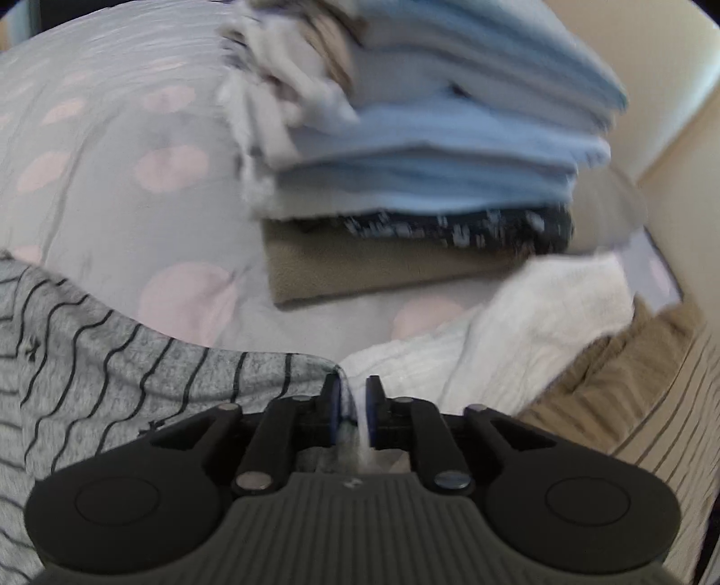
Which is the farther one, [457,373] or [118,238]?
[118,238]

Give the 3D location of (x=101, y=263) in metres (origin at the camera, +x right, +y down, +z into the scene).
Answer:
(-0.176, -0.024, 0.184)

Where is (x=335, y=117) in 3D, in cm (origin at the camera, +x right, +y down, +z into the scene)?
(-0.9, -7.7, 13.0)

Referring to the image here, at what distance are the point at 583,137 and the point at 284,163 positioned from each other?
18.3 cm

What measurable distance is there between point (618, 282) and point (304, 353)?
0.222 meters

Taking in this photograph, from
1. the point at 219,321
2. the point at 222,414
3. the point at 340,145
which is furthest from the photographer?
the point at 219,321

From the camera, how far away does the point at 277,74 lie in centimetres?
12.5

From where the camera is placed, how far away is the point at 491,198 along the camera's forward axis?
194 millimetres

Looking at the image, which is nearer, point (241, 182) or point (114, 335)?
point (114, 335)

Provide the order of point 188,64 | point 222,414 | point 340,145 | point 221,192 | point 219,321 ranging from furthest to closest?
1. point 188,64
2. point 221,192
3. point 219,321
4. point 340,145
5. point 222,414

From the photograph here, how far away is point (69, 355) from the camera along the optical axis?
0.150 meters

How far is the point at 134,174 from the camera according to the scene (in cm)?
22.6

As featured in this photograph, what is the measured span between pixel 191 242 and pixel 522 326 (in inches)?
8.46

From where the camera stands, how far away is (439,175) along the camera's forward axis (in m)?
0.176

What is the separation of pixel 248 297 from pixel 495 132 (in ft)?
0.565

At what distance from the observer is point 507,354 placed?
0.159 m

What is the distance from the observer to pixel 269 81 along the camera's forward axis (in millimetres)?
136

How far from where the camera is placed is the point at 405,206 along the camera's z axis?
0.185 metres

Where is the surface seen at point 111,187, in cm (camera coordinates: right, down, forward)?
(-20.3, -9.1, 21.5)

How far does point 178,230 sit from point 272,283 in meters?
0.087

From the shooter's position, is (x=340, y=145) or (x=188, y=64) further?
(x=188, y=64)

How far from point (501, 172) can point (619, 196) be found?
331mm

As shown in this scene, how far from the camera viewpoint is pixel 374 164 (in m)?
0.164
